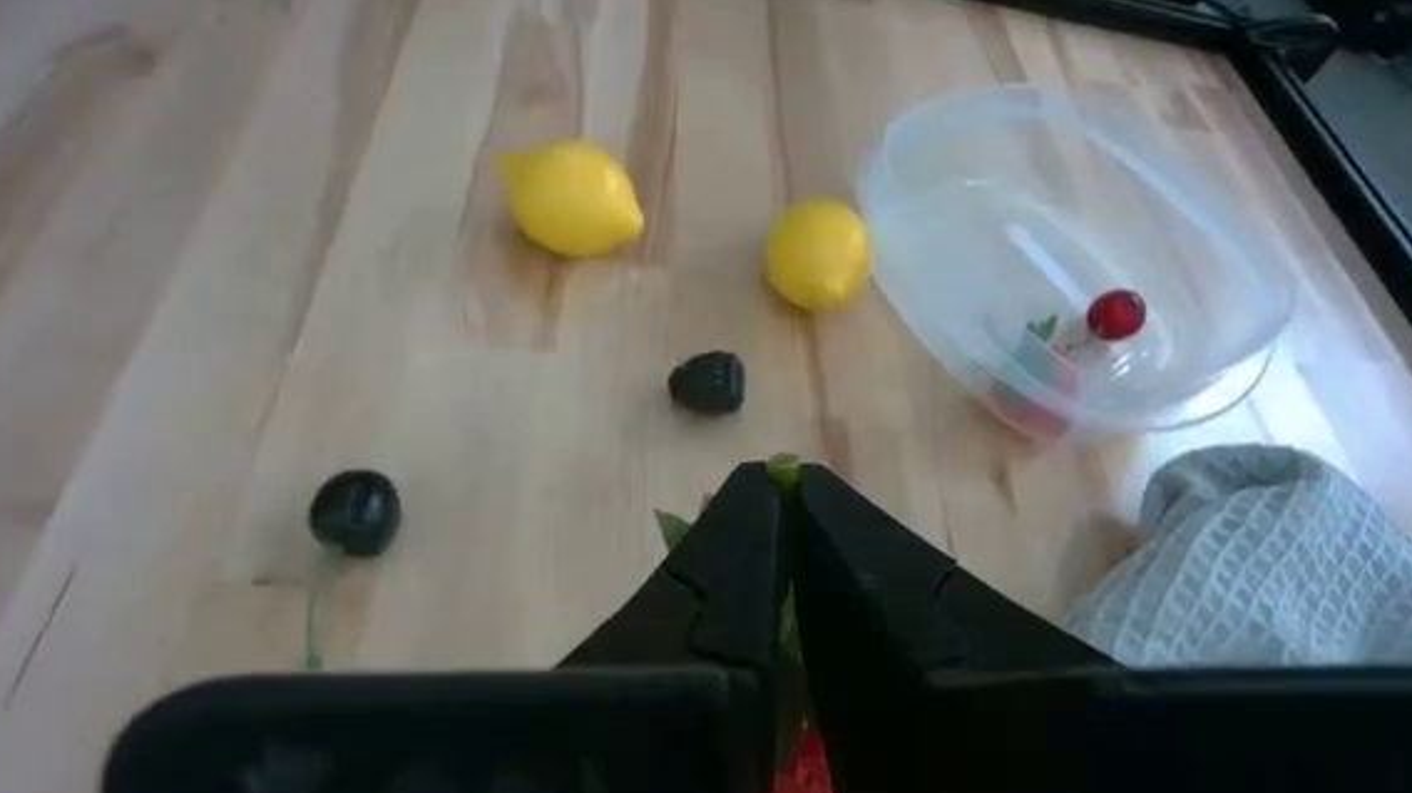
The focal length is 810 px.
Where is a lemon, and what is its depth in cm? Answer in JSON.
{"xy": [570, 190], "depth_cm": 30.0}
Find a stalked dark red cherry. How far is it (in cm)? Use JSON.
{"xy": [356, 510], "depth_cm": 22.7}
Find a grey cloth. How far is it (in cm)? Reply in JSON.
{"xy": [1279, 575], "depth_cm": 24.9}
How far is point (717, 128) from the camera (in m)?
0.394
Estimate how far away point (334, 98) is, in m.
0.347
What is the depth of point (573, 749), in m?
0.036
